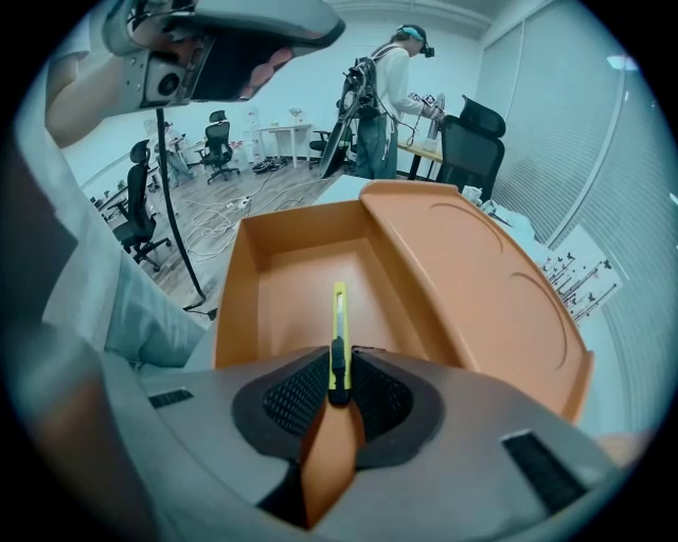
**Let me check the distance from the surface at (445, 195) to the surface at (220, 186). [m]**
3.28

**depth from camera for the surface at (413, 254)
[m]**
0.10

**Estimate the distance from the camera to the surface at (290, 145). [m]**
2.67

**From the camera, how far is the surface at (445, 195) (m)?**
0.17

